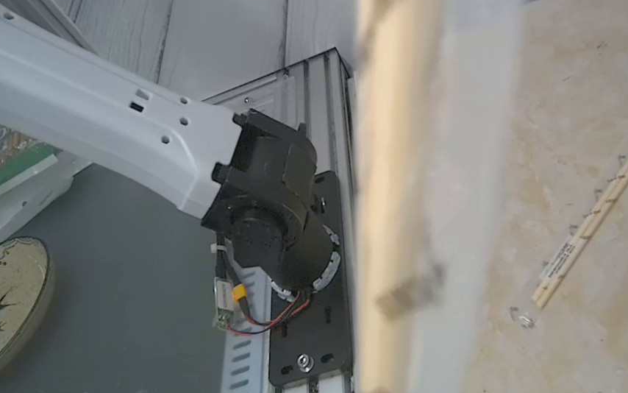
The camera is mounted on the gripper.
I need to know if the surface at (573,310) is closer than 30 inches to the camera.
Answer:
yes
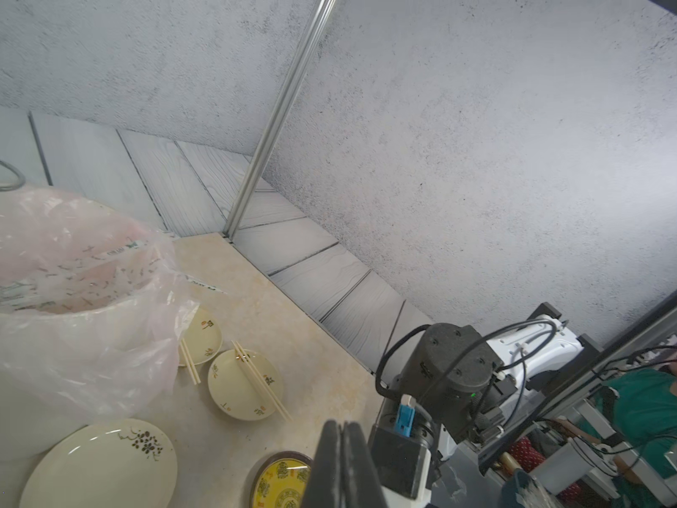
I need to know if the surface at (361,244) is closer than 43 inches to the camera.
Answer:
yes
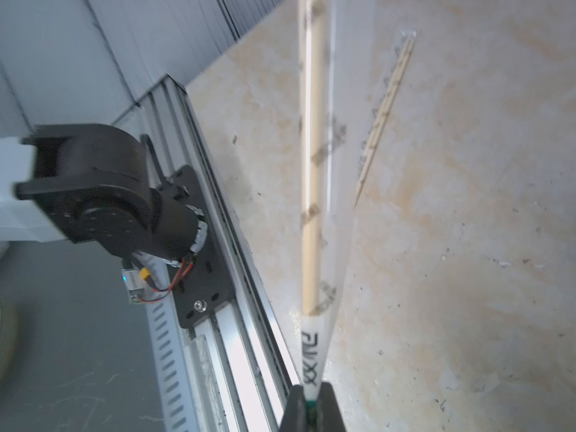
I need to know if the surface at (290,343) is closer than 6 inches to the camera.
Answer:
no
